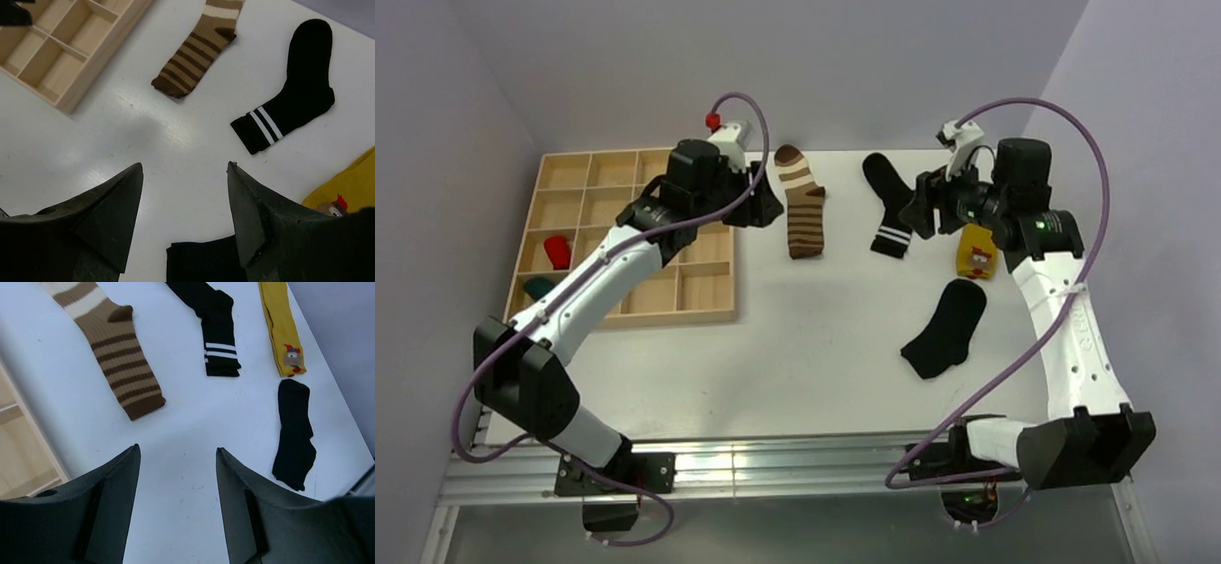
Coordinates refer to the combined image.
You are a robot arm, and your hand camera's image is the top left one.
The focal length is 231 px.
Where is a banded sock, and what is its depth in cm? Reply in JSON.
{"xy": [298, 88], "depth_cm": 43.2}
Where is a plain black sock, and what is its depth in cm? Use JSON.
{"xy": [204, 261], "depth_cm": 39.4}
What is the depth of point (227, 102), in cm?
45.4
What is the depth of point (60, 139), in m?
0.48
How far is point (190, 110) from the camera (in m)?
0.46
